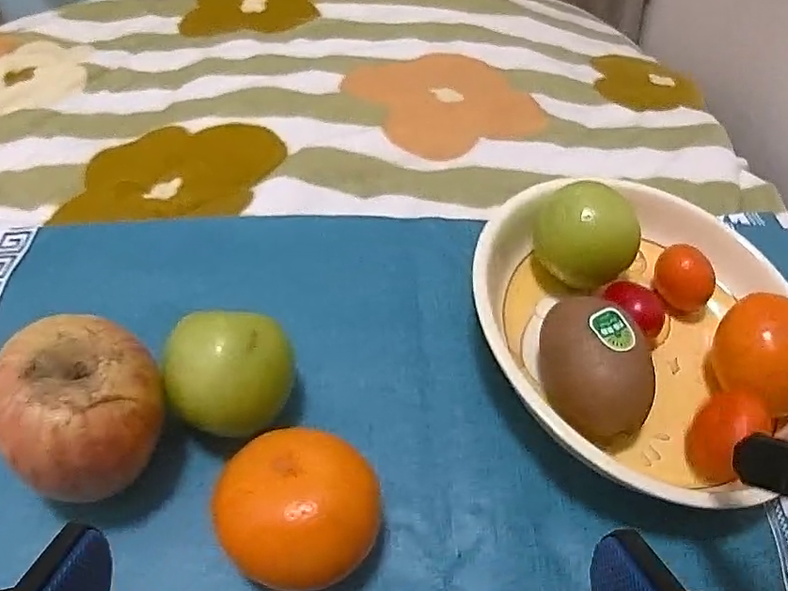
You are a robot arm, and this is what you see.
Q: Which way would a fan aimed from the large green apple at (228, 364) at the small green apple at (584, 224) push the air, left or right as seen by the camera?
A: right
Q: If the picture were rotated 270 degrees clockwise, would the partly hidden orange fruit at (297, 509) appear above or below the small green apple at (584, 224)?
A: below
Q: If two balls were rolled at equal speed straight from the camera, one to the partly hidden orange fruit at (297, 509) and one to the small green apple at (584, 224), which object would be hit first, the small green apple at (584, 224) or the partly hidden orange fruit at (297, 509)?
A: the partly hidden orange fruit
